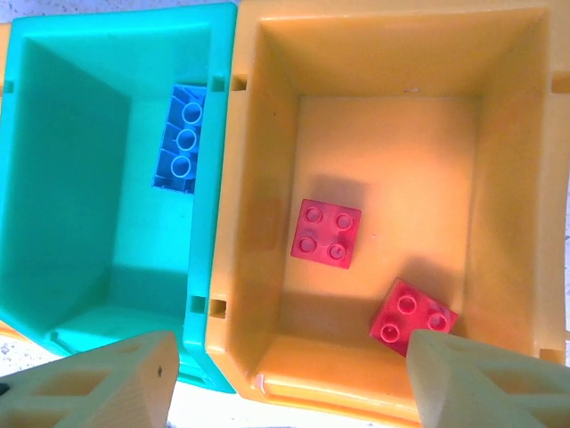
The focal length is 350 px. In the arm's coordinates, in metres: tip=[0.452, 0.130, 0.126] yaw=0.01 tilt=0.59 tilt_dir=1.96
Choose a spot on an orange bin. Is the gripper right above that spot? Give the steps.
Orange bin: at (408, 113)
Where the gripper would land: (338, 293)
Gap right in the image ≈ 0.042 m
Gap up in the image ≈ 0.102 m
Image right, in the arm's axes = (cos(yaw), sin(yaw)) = (cos(0.01), sin(0.01)) = (1.000, 0.010)
Image up, in the arm's axes = (-sin(yaw), cos(yaw)) = (-0.010, 1.000)
Move = gap right × image right + gap up × image up = 0.042 × (1.000, 0.010) + 0.102 × (-0.010, 1.000) = (0.041, 0.102) m
New position = tip + move = (0.452, 0.130) + (0.041, 0.102) = (0.493, 0.232) m
Length of the move = √(0.041² + 0.102²) = 0.110 m
Lined up (within 0.02 m)? 0.110 ≥ 0.02, so no
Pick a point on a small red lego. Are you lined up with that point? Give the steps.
Small red lego: at (327, 226)
Where the gripper would land: (338, 293)
Gap right in the image ≈ -0.003 m
Gap up in the image ≈ 0.037 m
Image right, in the arm's axes = (cos(yaw), sin(yaw)) = (cos(0.01), sin(0.01)) = (1.000, 0.010)
Image up, in the arm's axes = (-sin(yaw), cos(yaw)) = (-0.010, 1.000)
Move = gap right × image right + gap up × image up = -0.003 × (1.000, 0.010) + 0.037 × (-0.010, 1.000) = (-0.003, 0.037) m
New position = tip + move = (0.452, 0.130) + (-0.003, 0.037) = (0.449, 0.167) m
Length of the move = √((-0.003)² + 0.037²) = 0.037 m
Lined up (within 0.02 m)? 0.037 ≥ 0.02, so no
